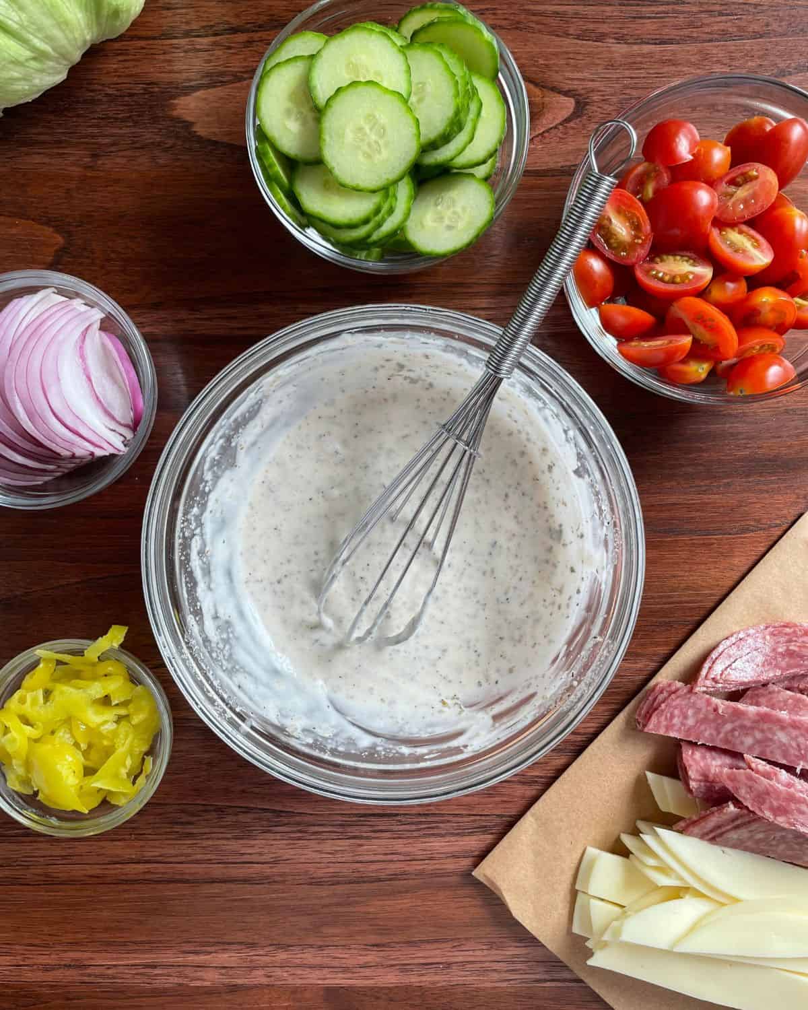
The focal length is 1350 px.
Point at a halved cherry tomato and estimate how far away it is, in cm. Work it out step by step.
Pixel: (623, 229)
Edges: (621, 190), (626, 264)
Size in pixels = √((626 − 621)² + (264 − 190)²) = 74 px
True size ≈ 2.9 cm
Depth = focal length × true size / size in pixels = 1350 × 2.9 / 74 = 52.9 cm
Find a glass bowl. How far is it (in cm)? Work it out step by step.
Pixel: (218, 644)
Edges: (145, 510), (630, 623)
Size in pixels = √((630 − 145)² + (623 − 510)²) = 498 px
True size ≈ 20.3 cm
Depth = focal length × true size / size in pixels = 1350 × 20.3 / 498 = 55.0 cm
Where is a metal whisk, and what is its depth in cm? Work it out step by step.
Pixel: (466, 426)
Edges: (349, 640), (628, 127)
Size in pixels = √((628 − 349)² + (640 − 127)²) = 584 px
True size ≈ 23.1 cm
Depth = focal length × true size / size in pixels = 1350 × 23.1 / 584 = 53.4 cm
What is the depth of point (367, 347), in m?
0.56
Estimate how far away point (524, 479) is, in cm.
56.3
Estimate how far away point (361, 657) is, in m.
0.57
